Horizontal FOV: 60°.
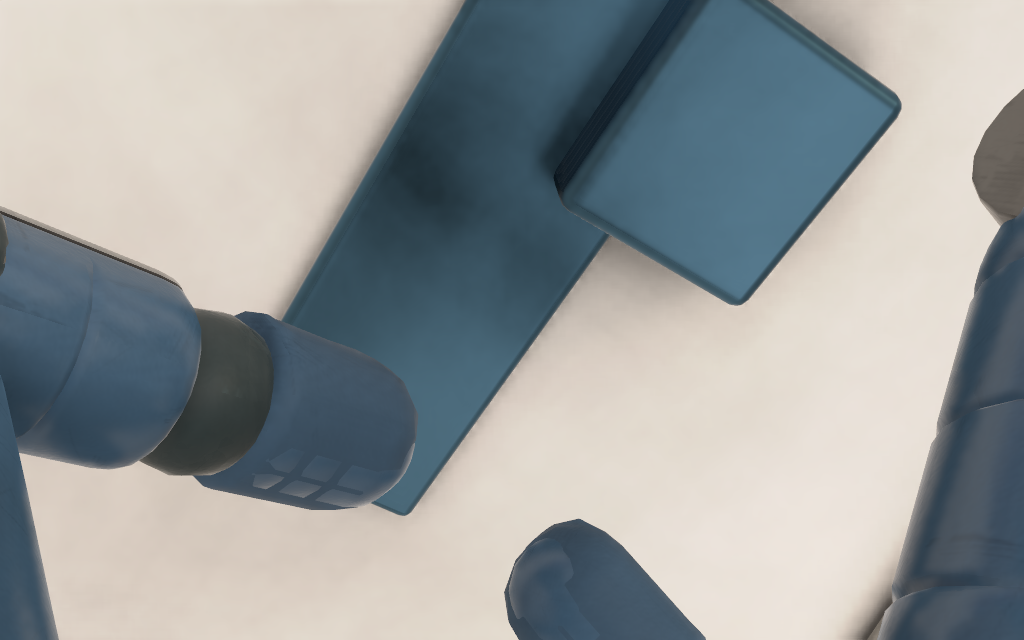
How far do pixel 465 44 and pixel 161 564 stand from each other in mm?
138

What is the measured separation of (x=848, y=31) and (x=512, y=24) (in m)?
0.061

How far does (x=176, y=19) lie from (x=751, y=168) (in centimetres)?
10.1

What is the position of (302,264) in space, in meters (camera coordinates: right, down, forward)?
(-0.041, -0.011, 0.173)

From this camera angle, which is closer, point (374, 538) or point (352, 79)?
point (352, 79)

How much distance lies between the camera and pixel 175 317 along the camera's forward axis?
90 millimetres

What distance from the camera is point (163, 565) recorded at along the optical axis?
0.206 meters

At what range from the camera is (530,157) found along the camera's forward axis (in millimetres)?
161

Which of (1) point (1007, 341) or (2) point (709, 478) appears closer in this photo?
(1) point (1007, 341)

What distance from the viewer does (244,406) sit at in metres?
0.096

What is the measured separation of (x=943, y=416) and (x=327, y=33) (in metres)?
0.122

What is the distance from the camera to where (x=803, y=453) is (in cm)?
20.5

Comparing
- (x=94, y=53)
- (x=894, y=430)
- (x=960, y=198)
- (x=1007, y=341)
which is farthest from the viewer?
(x=894, y=430)

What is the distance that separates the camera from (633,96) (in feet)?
0.477

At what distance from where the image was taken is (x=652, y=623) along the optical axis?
0.418 feet

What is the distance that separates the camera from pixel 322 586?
0.212m

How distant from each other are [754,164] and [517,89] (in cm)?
4.3

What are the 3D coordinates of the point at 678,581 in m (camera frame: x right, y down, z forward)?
(0.041, 0.065, 0.221)

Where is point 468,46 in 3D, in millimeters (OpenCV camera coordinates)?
(-7, -46, 151)

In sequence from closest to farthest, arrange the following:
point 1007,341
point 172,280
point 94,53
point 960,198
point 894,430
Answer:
1. point 1007,341
2. point 172,280
3. point 94,53
4. point 960,198
5. point 894,430

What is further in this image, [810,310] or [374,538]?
[374,538]

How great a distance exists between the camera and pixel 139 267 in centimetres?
9.3

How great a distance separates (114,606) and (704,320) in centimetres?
15.2
